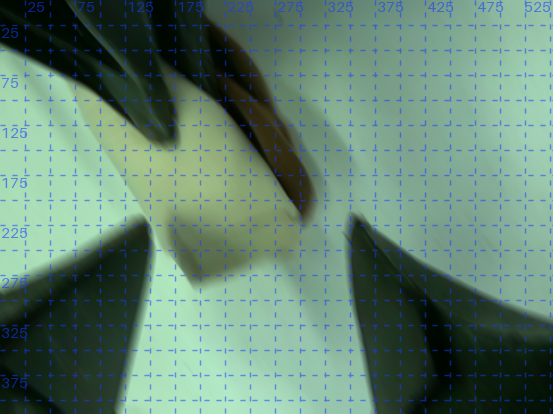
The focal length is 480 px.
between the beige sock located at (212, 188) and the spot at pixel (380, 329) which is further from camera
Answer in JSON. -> {"result": "beige sock located at (212, 188)"}
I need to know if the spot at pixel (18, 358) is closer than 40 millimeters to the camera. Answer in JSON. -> {"result": false}
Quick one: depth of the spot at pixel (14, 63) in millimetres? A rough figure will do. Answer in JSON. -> {"result_mm": 189}
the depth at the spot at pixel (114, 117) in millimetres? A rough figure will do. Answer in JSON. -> {"result_mm": 154}
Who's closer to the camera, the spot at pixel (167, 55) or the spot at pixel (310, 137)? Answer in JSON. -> {"result": "spot at pixel (167, 55)"}
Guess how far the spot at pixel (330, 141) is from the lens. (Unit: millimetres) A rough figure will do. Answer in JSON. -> {"result_mm": 178}
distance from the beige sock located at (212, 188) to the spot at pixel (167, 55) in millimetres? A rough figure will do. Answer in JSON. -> {"result_mm": 42}
